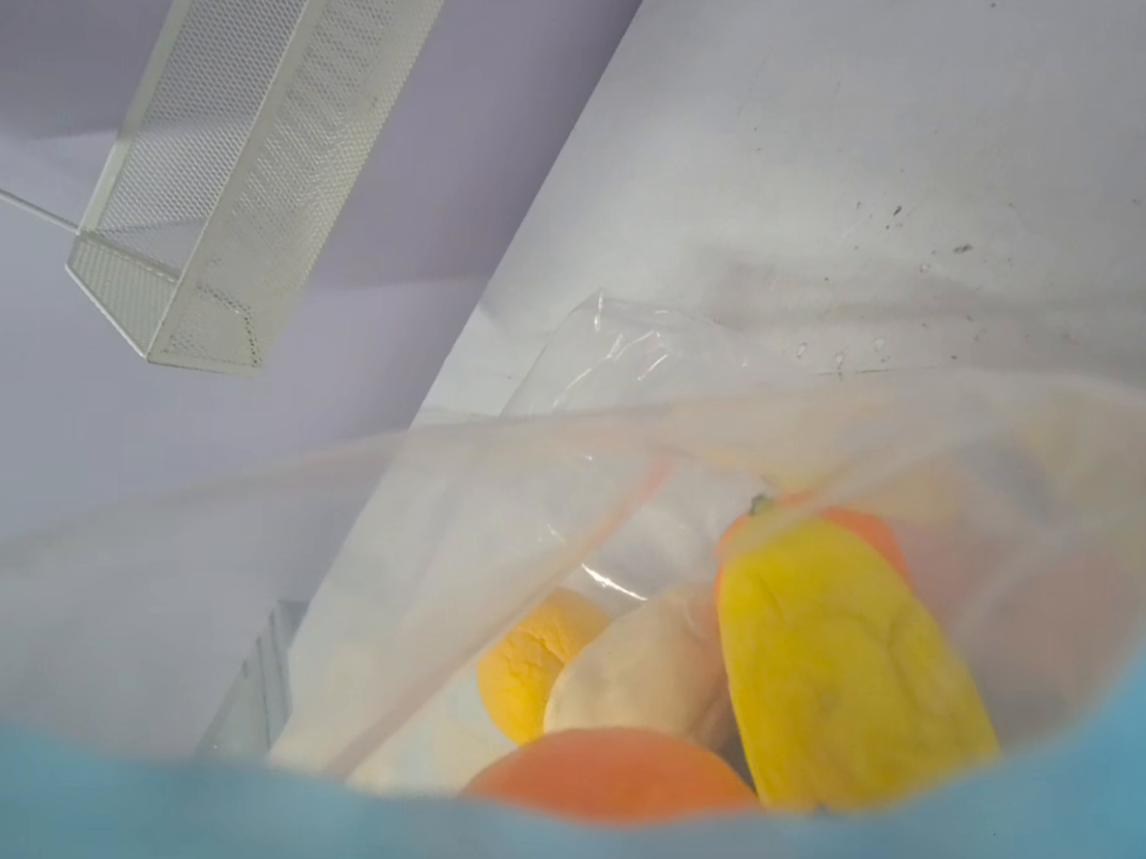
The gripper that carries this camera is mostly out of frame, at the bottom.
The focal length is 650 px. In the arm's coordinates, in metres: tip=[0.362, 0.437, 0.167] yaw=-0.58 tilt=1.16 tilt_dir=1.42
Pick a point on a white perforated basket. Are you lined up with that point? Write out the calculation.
White perforated basket: at (268, 136)
Spot straight below the gripper: (947, 856)
Offset right in the picture ≈ -0.169 m
Offset up in the picture ≈ 0.281 m
Picture right, in the arm's axes = (cos(yaw), sin(yaw)) = (cos(-0.58), sin(-0.58)) = (0.836, -0.548)
Picture up, in the arm's axes = (-sin(yaw), cos(yaw)) = (0.548, 0.836)
Move = offset right × picture right + offset up × picture up = -0.169 × (0.836, -0.548) + 0.281 × (0.548, 0.836) = (0.013, 0.328) m
New position = tip + move = (0.362, 0.437) + (0.013, 0.328) = (0.375, 0.765) m
Length of the move = √(0.013² + 0.328²) = 0.328 m
Lined up (within 0.02 m)? 0.328 ≥ 0.02, so no
